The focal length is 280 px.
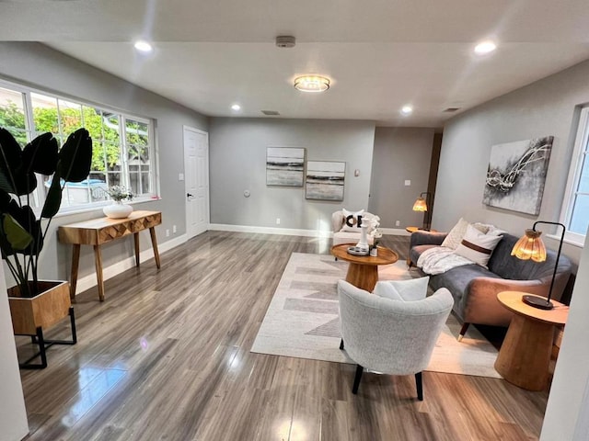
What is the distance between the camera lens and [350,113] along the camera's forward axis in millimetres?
5211

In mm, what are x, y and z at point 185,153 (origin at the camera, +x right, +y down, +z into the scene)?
(-2067, -1265, 5336)

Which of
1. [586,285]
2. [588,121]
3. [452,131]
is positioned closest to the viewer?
[586,285]

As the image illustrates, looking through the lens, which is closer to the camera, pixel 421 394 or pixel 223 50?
pixel 421 394

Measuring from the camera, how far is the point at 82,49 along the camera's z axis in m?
2.69

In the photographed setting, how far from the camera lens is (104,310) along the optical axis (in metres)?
2.85

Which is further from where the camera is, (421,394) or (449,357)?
(449,357)

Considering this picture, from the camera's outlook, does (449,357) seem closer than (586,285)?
No

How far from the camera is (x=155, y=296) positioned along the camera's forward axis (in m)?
3.21

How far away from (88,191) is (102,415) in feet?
8.77

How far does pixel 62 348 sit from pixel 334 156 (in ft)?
17.3

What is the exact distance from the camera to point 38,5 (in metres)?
1.50

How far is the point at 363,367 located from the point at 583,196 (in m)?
2.59

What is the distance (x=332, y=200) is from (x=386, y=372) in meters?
4.65

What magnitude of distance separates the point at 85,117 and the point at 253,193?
350 centimetres

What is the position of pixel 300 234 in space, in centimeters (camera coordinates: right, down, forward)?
(14, 32, 640)

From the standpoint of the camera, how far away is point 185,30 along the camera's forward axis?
1.76m

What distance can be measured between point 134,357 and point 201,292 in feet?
3.95

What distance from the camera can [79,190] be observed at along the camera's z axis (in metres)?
3.29

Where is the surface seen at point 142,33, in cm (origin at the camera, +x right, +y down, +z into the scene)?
(-98, -121, 182)

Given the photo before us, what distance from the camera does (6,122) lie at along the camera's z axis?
2492mm

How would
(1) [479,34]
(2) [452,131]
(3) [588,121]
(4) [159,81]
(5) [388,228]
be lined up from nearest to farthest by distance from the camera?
(1) [479,34] → (3) [588,121] → (4) [159,81] → (2) [452,131] → (5) [388,228]

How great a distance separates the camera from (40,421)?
1621 millimetres
